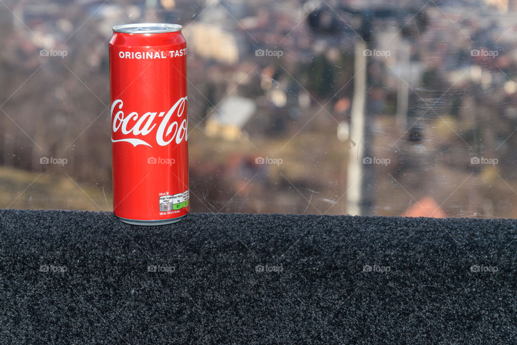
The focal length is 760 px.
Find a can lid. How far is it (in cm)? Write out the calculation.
Location: (147, 28)
Endpoints: (113, 28), (181, 27)
Size in the image = √((181 - 113)² + (28 - 27)²) = 68 px
Physical size ≈ 5.1 cm
Distance = focal length × physical size / size in the image = 760 × 5.1 / 68 = 57.0 cm
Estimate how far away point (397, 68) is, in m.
0.69
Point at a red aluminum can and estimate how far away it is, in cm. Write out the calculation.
Location: (149, 123)
Endpoints: (146, 23), (151, 223)
Size in the image = √((151 - 146)² + (223 - 23)²) = 200 px
Physical size ≈ 14.9 cm
Distance = focal length × physical size / size in the image = 760 × 14.9 / 200 = 56.6 cm
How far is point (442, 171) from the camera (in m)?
0.71
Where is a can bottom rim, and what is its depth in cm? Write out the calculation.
Location: (151, 221)
Endpoints: (117, 217), (186, 215)
Size in the image = √((186 - 117)² + (217 - 215)²) = 69 px
Physical size ≈ 5.2 cm
Distance = focal length × physical size / size in the image = 760 × 5.2 / 69 = 57.3 cm
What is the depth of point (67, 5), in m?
0.69
